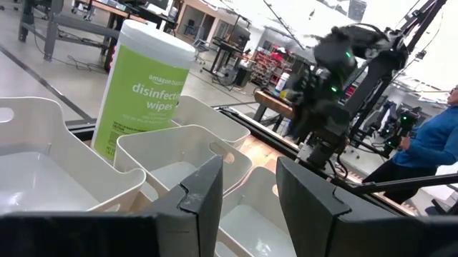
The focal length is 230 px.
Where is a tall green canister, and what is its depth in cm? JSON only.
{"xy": [139, 90], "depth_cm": 31.0}
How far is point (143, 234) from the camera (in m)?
0.04
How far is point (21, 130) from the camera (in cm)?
29.0
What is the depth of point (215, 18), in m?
4.92
